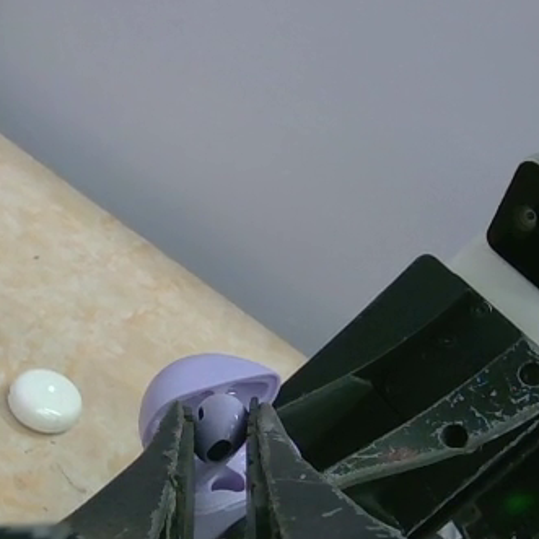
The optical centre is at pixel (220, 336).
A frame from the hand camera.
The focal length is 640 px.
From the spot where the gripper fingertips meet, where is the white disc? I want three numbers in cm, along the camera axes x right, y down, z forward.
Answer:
(-11.7, 2.0, 26.9)
